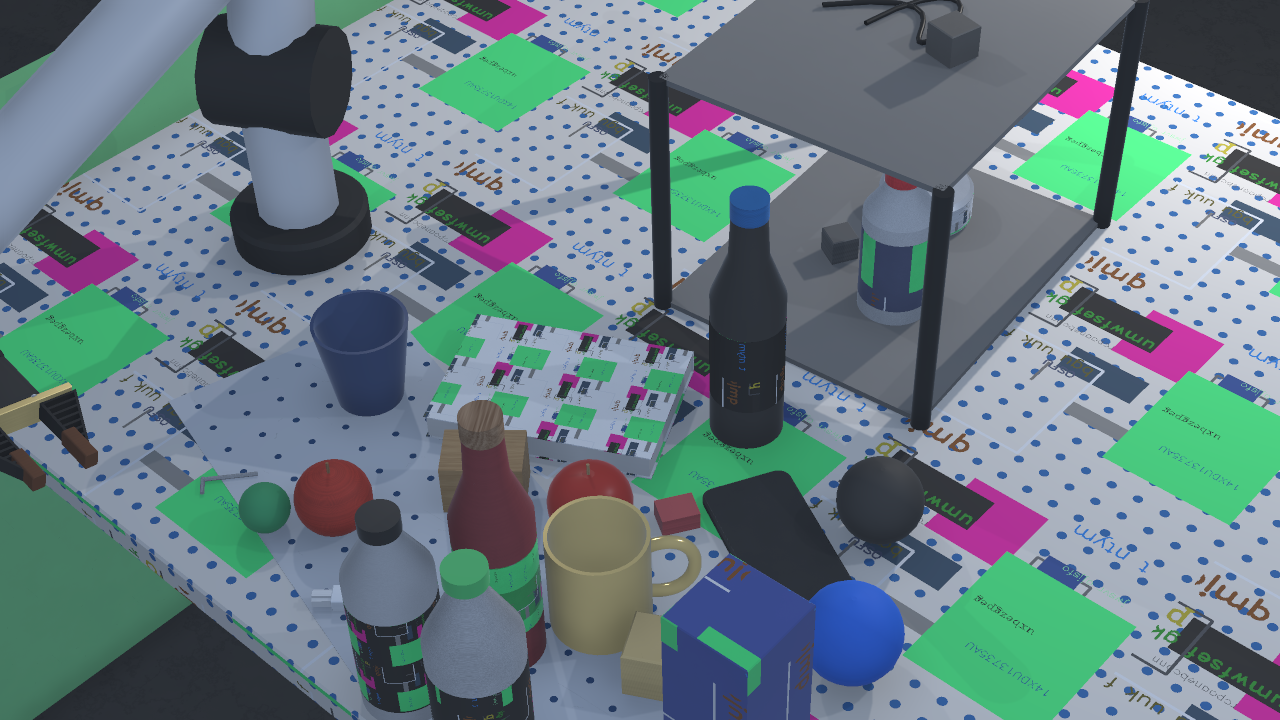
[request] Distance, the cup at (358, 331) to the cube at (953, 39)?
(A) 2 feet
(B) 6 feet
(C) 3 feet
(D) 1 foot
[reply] A
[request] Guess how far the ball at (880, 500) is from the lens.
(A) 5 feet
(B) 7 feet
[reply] A
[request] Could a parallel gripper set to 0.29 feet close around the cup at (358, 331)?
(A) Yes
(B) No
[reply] A
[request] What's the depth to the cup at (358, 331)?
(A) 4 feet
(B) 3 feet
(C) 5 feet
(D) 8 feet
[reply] C
